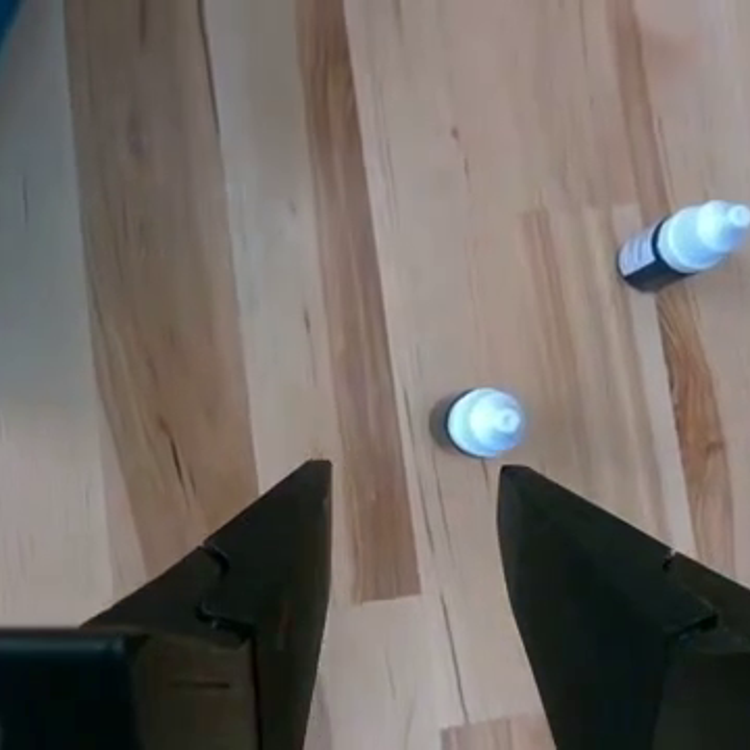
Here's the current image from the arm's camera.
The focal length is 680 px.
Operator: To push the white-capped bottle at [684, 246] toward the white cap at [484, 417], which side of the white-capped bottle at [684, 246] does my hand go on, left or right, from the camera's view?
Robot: Right.
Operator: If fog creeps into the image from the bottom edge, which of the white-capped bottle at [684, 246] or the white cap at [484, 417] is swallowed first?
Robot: The white cap.
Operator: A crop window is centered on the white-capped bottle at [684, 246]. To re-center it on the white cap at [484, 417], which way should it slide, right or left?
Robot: Left.
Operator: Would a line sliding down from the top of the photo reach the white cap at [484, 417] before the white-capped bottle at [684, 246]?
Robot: No.
